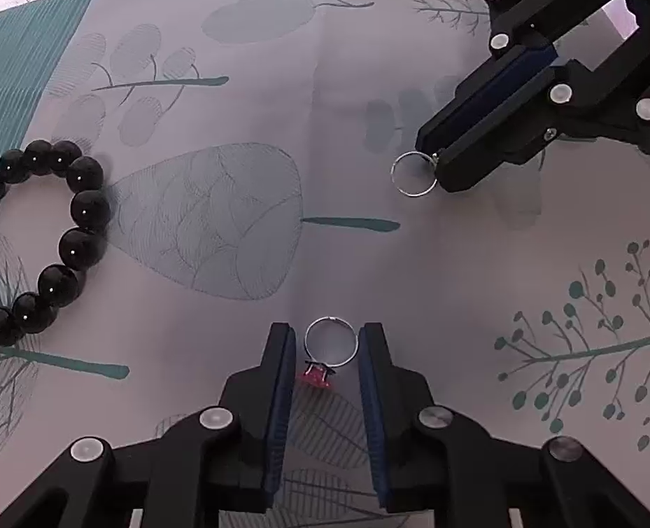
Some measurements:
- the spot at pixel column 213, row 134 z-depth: 157 mm.
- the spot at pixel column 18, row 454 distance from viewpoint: 121 mm.
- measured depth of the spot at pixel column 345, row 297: 137 mm.
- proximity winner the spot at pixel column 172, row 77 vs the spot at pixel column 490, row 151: The spot at pixel column 490, row 151.
